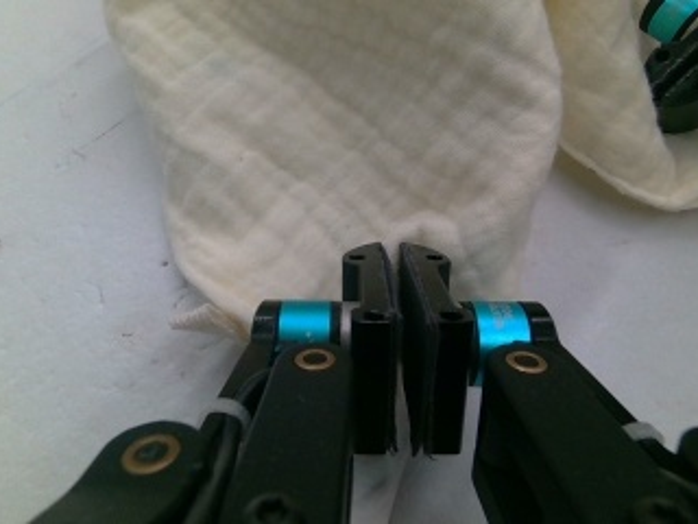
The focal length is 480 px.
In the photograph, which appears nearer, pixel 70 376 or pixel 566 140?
pixel 70 376

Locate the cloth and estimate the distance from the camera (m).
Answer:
[352,132], 0.114 m

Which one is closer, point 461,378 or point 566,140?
point 461,378

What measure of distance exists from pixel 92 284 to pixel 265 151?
55 millimetres

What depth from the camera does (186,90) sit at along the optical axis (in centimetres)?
11.6

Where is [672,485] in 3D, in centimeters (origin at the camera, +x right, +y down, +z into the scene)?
(3.4, 2.4, 5.0)

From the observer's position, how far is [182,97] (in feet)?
0.378

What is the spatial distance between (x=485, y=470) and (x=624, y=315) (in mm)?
68

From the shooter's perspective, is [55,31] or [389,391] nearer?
[389,391]

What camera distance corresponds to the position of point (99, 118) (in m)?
0.144

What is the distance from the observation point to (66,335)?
0.366 ft

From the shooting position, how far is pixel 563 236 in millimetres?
129

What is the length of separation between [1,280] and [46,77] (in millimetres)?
74

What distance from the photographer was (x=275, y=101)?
0.383ft

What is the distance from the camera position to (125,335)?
0.112 m

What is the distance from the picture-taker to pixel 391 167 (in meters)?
0.110

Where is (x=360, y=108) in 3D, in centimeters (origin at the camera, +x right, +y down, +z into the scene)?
(0.3, -3.6, 11.1)

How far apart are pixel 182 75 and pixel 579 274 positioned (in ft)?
0.371
